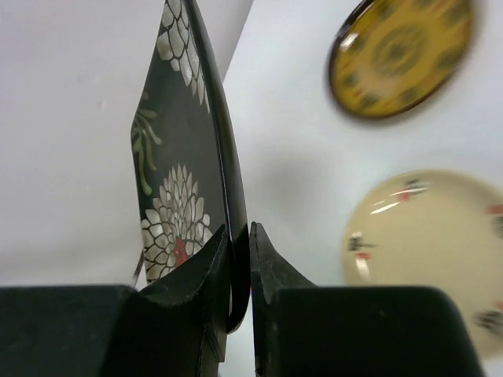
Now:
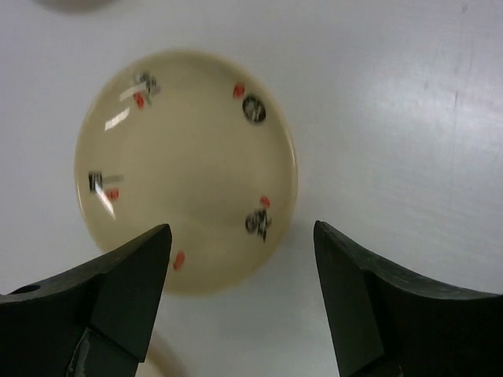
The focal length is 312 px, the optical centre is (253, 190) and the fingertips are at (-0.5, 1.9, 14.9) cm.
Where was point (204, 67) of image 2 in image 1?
[467, 186]
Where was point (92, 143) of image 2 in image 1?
[360, 218]
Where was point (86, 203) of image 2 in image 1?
[344, 256]
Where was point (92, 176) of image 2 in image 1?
[353, 239]
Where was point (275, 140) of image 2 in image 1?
out of view
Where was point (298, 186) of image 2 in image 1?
out of view
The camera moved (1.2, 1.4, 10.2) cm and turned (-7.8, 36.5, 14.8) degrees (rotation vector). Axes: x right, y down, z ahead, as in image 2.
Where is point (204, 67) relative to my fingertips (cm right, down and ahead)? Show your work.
Match in image 1: (467, 186)
Lens distortion: small
Without the rotation = (467, 186) rotated by (7.8, -36.5, -14.8) degrees = (233, 124)
Shift in y = 124 − 67 = 57 px
Pixels from centre = 124 − 190 = -66 px
Depth = (focal length × move down − pixels from centre × move ahead) ÷ shift = (312 × 1.4 − (-66) × 10.2) ÷ 57 = (436.8 − (-673.2)) ÷ 57 = 1110 ÷ 57 = 19.5 cm
Right of the camera = (x − centre x) × depth ÷ focal length = (204 − 253) × 19.5 ÷ 312 = -3.1 cm
Down from the camera = (y − centre y) × depth ÷ focal length = (67 − 190) × 19.5 ÷ 312 = -7.7 cm
From the fingertips = (right, down, depth) − fingertips = (-3.1, -7.7, 19.5) − (-0.5, 1.9, 14.9) = (-2.6, -9.6, 4.6) cm
Between the fingers? no
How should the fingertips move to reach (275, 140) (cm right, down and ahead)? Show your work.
Match in image 1: out of view, so can't triangulate
Estimated depth ≈ 18.4 cm
Right of the camera = (x − centre x) × depth ÷ focal length = (275 − 253) × 18.4 ÷ 312 = 1.3 cm
Down from the camera = (y − centre y) × depth ÷ focal length = (140 − 190) × 18.4 ÷ 312 = -2.9 cm
From the fingertips = (right, down, depth) − fingertips = (1.3, -2.9, 18.4) − (-0.5, 1.9, 14.9) = (1.8, -4.8, 3.5) cm
Between the fingers? no
